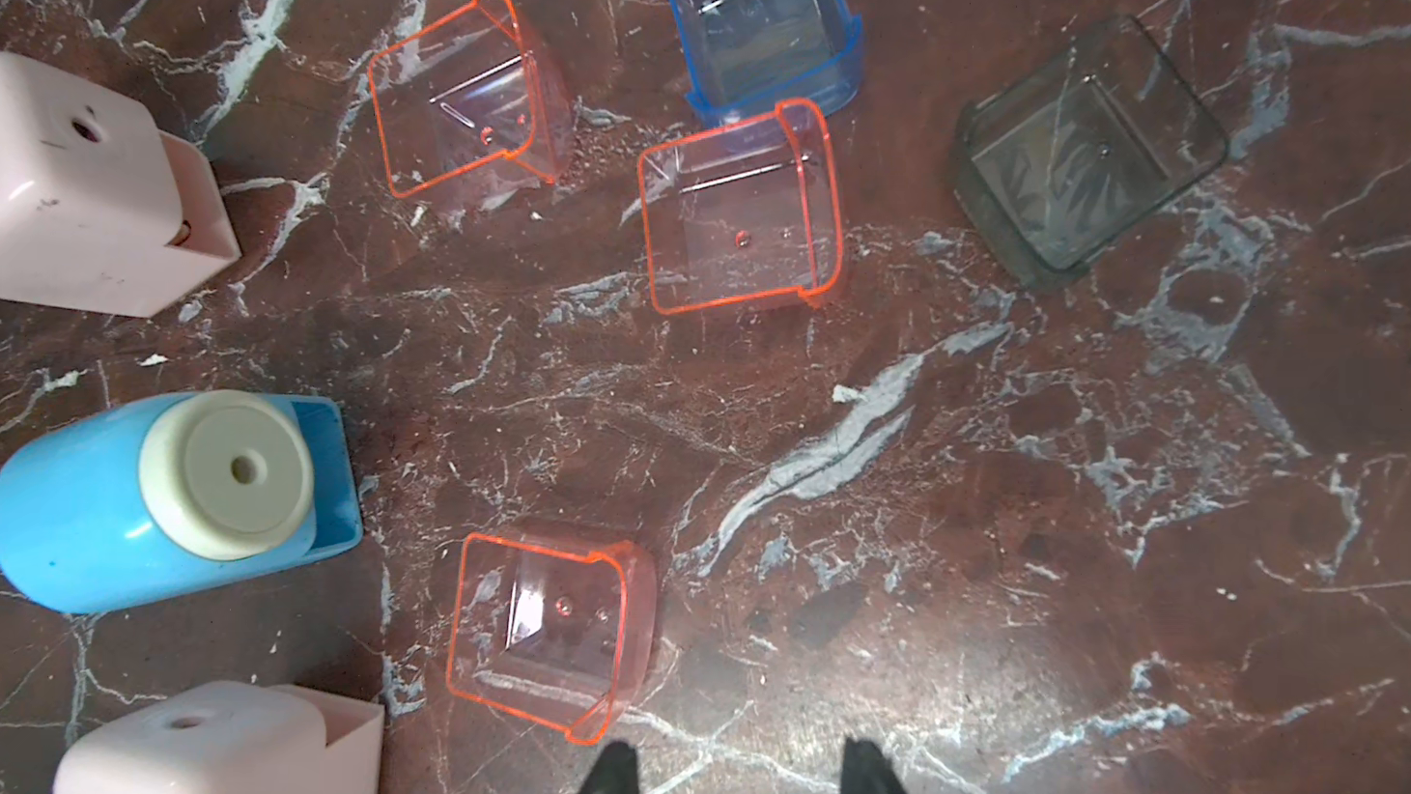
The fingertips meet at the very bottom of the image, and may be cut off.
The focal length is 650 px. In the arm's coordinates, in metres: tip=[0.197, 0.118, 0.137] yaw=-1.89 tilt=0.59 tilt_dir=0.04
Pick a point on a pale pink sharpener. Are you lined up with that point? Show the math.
Pale pink sharpener: at (46, 201)
Where the gripper would land: (827, 600)
Error right in the picture ~ -0.239 m
Error up in the picture ~ 0.118 m
Picture right, in the arm's axes = (cos(yaw), sin(yaw)) = (cos(-1.89), sin(-1.89)) = (-0.314, -0.949)
Picture up, in the arm's axes = (-sin(yaw), cos(yaw)) = (0.949, -0.314)
Move = error right * picture right + error up * picture up = -0.239 * (-0.314, -0.949) + 0.118 * (0.949, -0.314) = (0.187, 0.190) m
Goal = tip + move = (0.197, 0.118) + (0.187, 0.190) = (0.384, 0.308) m
Distance to move = sqrt(0.187**2 + 0.190**2) = 0.267 m
Lined up (within 0.02 m)? 0.267 >= 0.02, so no
